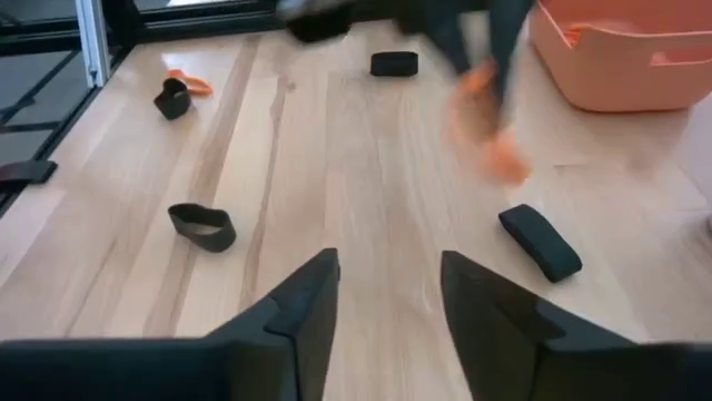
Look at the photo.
Before grasping the orange basket at (624,49), should you move the gripper right? Reply YES or NO. YES
in gripper-cam coordinates, is the orange basket at (624,49) an up move or a down move? up
find the forward offset of the orange basket at (624,49) from the fingertips along the gripper's pointing direction
Use centimeters. Roughly is fine. Spell it out. twenty-one centimetres
